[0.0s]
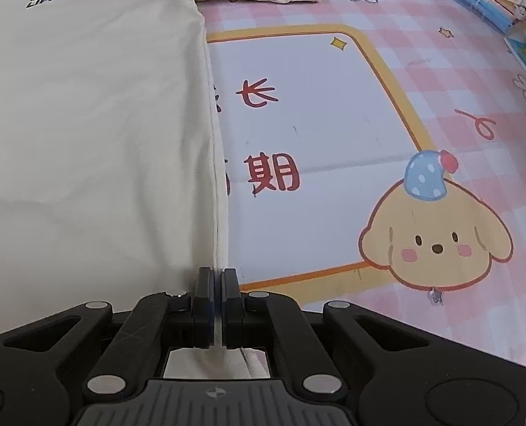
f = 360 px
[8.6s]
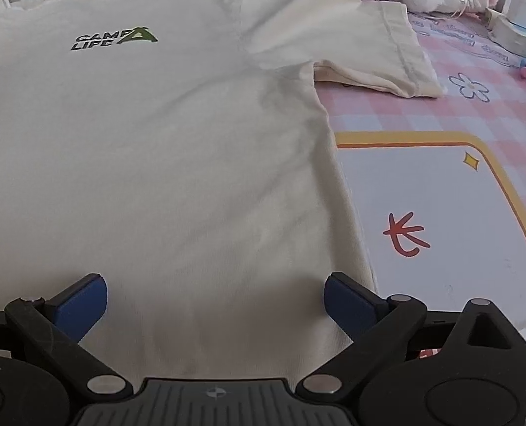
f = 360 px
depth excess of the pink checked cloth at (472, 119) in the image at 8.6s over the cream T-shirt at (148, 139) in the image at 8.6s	46 mm
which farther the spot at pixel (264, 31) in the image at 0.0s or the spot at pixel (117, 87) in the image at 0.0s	the spot at pixel (264, 31) in the image at 0.0s
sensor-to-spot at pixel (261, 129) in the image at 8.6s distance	217 mm
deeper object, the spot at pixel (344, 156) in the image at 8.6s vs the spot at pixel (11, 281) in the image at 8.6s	the spot at pixel (344, 156) in the image at 8.6s
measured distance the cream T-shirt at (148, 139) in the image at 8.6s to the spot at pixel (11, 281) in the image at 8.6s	114 mm
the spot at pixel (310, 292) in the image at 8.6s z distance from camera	161 mm
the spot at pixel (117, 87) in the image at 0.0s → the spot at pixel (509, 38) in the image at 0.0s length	397 mm
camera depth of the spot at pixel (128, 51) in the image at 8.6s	265 mm
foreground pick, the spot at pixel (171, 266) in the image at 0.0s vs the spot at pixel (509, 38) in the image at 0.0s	the spot at pixel (171, 266) in the image at 0.0s
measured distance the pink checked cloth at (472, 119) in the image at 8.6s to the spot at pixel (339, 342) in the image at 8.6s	214 mm
